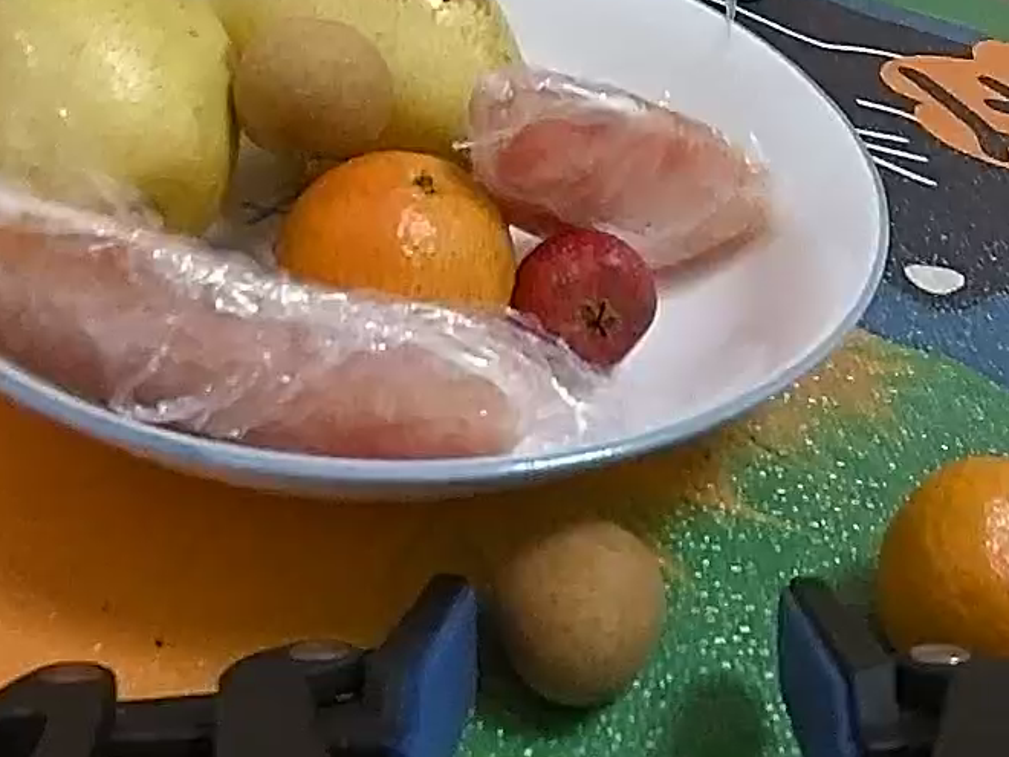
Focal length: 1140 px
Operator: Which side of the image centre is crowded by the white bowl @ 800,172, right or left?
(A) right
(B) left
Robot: (A) right
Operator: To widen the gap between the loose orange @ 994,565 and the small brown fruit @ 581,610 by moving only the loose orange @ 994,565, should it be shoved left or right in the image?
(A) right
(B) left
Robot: (A) right
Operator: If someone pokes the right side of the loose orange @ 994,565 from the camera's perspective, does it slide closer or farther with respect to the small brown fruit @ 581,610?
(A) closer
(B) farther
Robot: (A) closer
